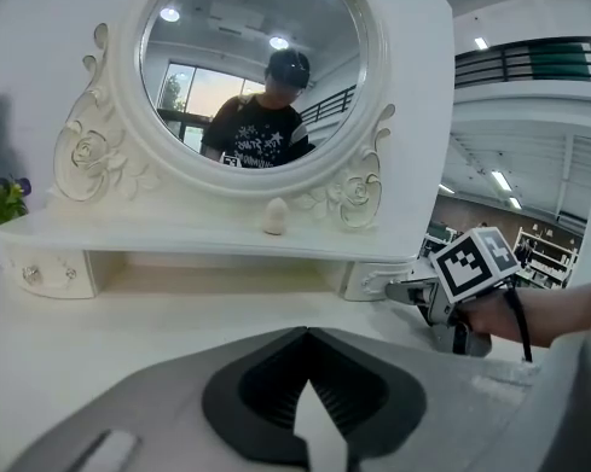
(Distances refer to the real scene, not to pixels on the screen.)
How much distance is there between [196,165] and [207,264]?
0.17 m

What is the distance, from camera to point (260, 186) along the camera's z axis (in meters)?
0.30

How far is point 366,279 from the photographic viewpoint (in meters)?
0.31

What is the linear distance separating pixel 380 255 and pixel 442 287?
134 millimetres

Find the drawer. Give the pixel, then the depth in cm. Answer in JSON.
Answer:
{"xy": [374, 281], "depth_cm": 31.7}

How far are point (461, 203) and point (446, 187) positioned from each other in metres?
0.58

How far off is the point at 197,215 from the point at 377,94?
0.43m

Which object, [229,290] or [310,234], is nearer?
[229,290]

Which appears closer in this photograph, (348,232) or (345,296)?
(345,296)

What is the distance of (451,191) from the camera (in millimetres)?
3876

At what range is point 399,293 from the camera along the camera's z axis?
0.850 ft

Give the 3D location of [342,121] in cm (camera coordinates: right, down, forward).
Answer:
(9.5, -23.8, 33.3)

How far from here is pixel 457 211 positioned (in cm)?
384.3

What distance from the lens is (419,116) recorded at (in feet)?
1.31

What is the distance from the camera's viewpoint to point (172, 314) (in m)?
0.20

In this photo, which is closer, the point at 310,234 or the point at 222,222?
the point at 222,222

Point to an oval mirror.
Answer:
(254, 60)

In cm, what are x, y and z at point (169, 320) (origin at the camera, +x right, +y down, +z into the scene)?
(-15.3, 10.2, 18.6)

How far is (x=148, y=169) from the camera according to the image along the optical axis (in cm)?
23.3
